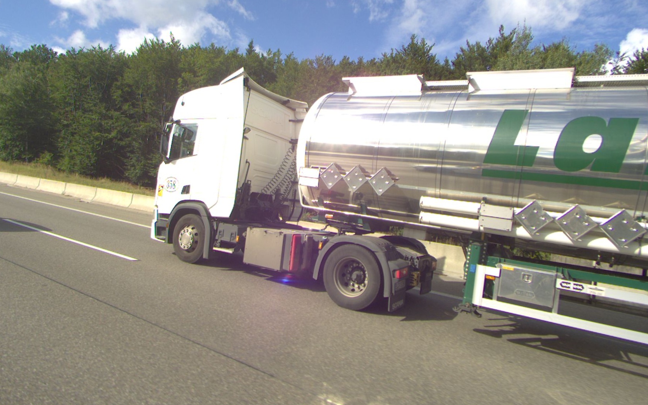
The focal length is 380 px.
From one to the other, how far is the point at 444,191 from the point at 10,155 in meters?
82.0

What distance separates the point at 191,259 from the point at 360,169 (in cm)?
441

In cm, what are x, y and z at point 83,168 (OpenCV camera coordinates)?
(-3753, -506, 5868)

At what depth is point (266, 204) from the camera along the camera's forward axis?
6.81 meters

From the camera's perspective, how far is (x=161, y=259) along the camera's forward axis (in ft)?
25.3

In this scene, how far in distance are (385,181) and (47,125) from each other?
76.5m

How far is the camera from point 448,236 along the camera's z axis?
6225 millimetres

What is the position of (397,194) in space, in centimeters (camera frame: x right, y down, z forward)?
(112, -11, 588)

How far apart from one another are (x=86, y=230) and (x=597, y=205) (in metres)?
11.5

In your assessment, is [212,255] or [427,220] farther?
[212,255]

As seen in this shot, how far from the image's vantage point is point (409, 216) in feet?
19.2

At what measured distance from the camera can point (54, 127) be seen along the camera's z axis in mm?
64712

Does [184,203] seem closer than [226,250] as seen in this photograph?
No

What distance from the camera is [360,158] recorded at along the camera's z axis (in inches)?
239

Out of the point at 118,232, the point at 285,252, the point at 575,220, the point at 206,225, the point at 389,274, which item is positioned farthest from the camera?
the point at 118,232

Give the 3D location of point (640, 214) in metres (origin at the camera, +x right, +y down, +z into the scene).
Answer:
(3.59, 0.13, 4.48)

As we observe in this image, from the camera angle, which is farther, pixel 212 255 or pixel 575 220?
pixel 212 255

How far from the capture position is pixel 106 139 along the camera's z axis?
57.7 meters

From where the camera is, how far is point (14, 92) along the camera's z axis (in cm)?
6118

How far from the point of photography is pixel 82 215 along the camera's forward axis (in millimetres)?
14055

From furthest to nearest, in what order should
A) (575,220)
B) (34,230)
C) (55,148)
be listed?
1. (55,148)
2. (34,230)
3. (575,220)

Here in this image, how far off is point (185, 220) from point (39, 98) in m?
76.9

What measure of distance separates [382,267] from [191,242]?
4242 millimetres
